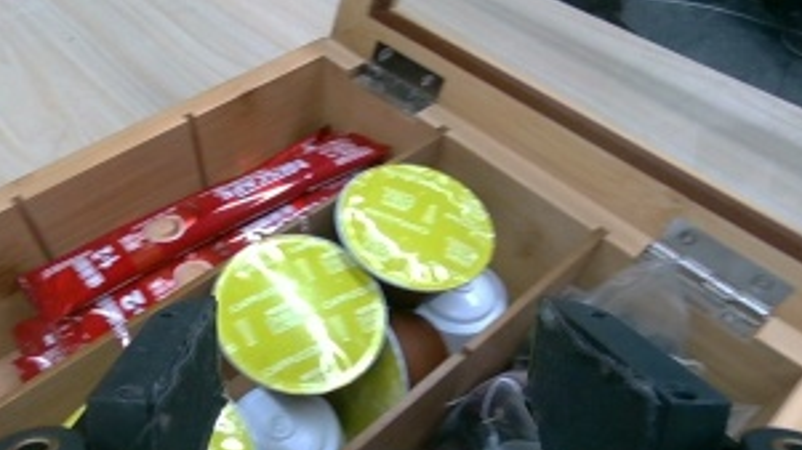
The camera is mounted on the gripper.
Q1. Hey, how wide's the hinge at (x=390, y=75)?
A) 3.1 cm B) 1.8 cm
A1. B

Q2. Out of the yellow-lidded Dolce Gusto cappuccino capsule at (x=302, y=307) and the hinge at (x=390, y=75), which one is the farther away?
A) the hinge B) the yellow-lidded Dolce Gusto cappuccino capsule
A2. A

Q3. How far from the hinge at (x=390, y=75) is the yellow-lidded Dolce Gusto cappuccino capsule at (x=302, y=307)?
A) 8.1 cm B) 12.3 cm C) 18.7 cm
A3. B

